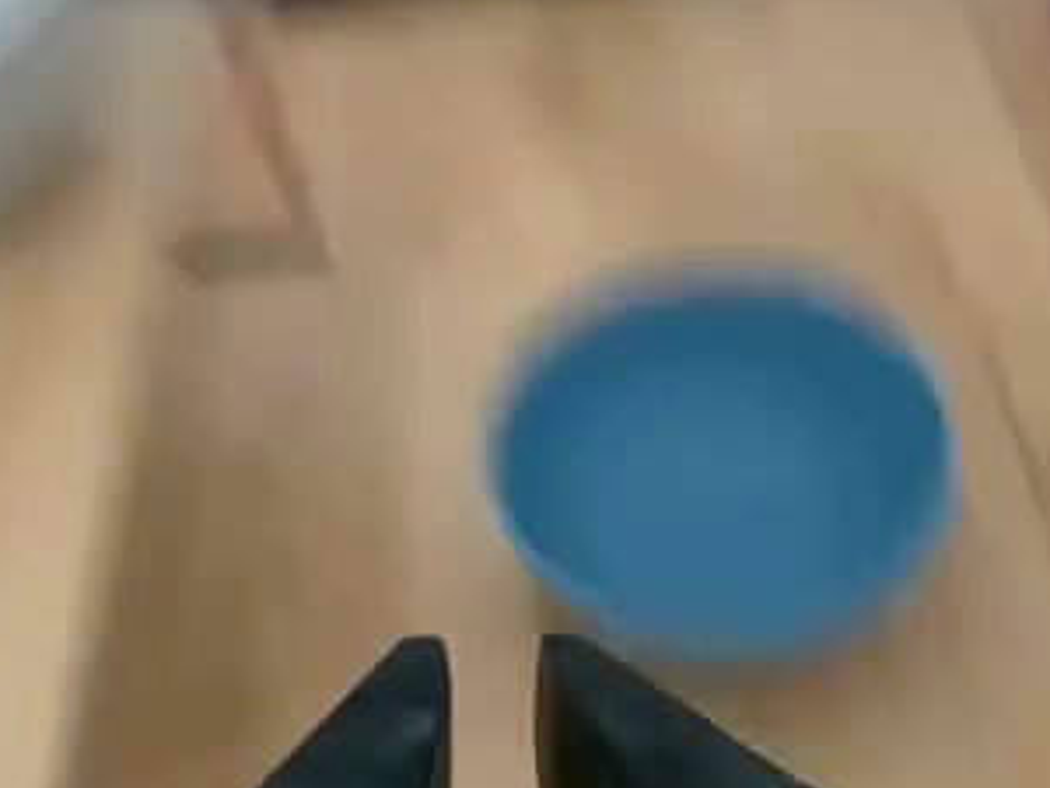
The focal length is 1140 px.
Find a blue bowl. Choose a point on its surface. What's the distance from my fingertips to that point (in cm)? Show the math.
Where the fingertips would meet: pixel (516, 691), depth: about 11.0 cm
Blue bowl: pixel (719, 464), depth: about 40.8 cm
Ahead = object depth - fingertip depth = 40.8 - 11.0 = 29.8 cm
Right of the fingertips: about 10.1 cm
Down from the fingertips: about -2.9 cm
Distance = sqrt(ahead^2 + right^2 + down^2) = sqrt(29.8^2 + 10.1^2 + (-2.9)^2) = 31.6 cm
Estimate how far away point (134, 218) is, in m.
0.360
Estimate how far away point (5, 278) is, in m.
0.356
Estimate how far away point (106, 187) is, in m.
0.369
